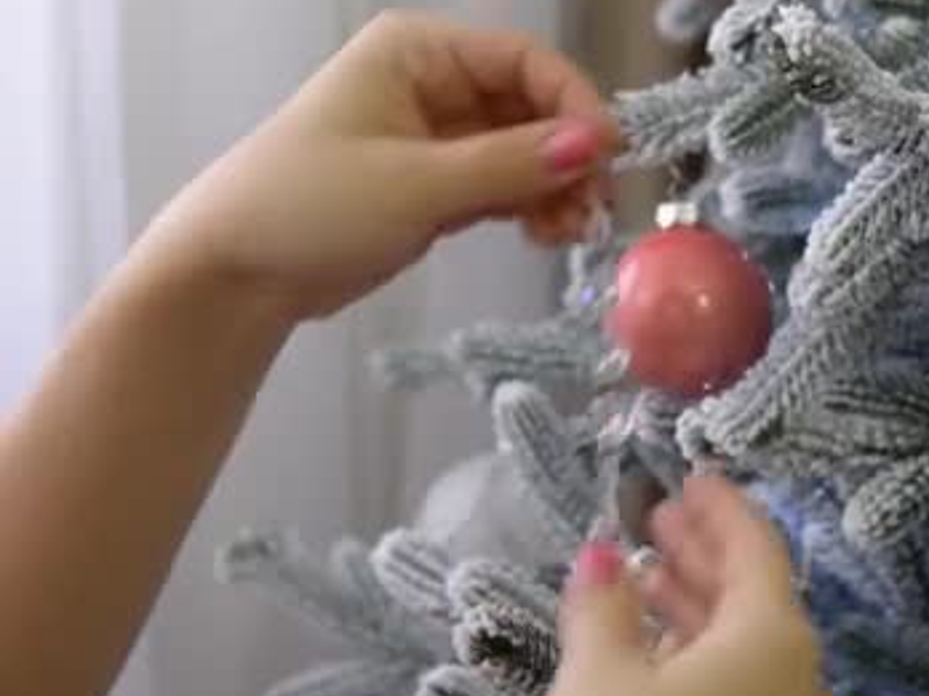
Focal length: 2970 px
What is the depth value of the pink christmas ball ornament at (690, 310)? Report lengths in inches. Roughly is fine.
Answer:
Maybe 44 in.
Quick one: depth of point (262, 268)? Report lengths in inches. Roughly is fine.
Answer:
Point (262, 268) sits about 46 in away.
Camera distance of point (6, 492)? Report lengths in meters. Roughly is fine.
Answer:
Roughly 1.15 m from the viewpoint.
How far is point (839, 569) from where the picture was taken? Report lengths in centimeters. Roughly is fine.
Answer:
I'd say 123 cm.
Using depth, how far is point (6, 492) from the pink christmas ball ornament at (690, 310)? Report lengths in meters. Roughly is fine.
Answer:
My estimate is 0.28 m.
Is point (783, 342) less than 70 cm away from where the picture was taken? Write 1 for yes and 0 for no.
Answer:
0
